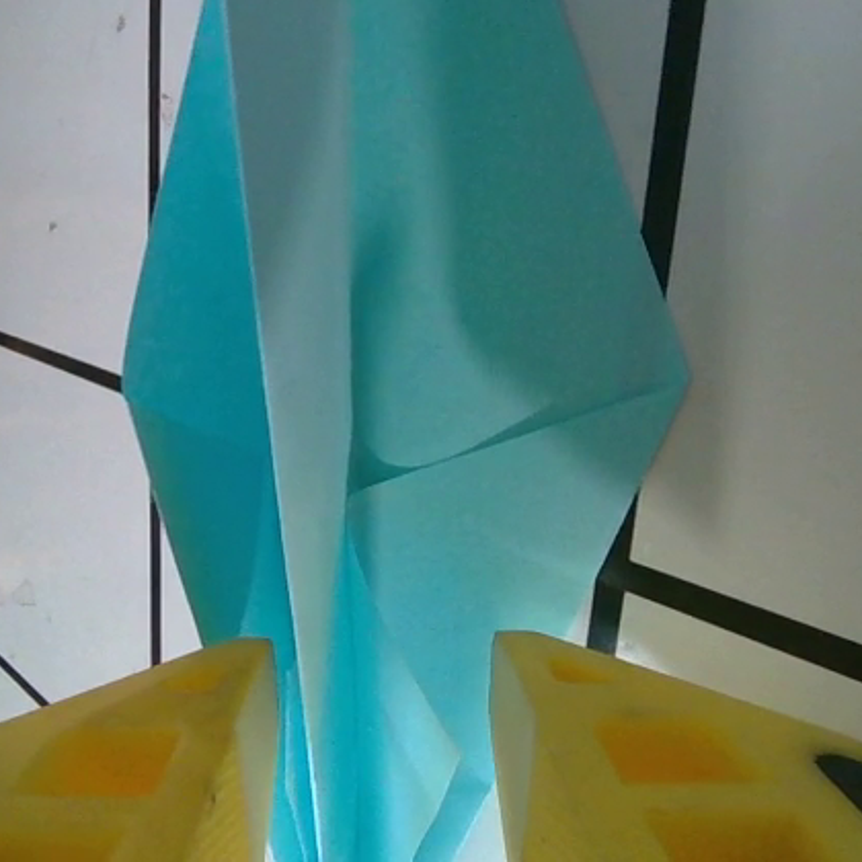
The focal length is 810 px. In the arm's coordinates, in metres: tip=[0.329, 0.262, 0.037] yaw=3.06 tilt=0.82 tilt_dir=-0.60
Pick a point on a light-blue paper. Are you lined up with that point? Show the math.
Light-blue paper: at (407, 378)
Going straight down, the gripper lands at: (488, 622)
Error right in the picture ≈ -0.010 m
Error up in the picture ≈ 0.032 m
Picture right, in the arm's axes = (cos(yaw), sin(yaw)) = (cos(3.06), sin(3.06)) = (-0.997, 0.082)
Picture up, in the arm's axes = (-sin(yaw), cos(yaw)) = (-0.082, -0.997)
Move = error right × picture right + error up × picture up = -0.010 × (-0.997, 0.082) + 0.032 × (-0.082, -0.997) = (0.007, -0.033) m
Target = tip + move = (0.329, 0.262) + (0.007, -0.033) = (0.336, 0.229) m
Length of the move = √(0.007² + (-0.033)²) = 0.034 m
Lined up (within 0.02 m)? 0.034 ≥ 0.02, so no
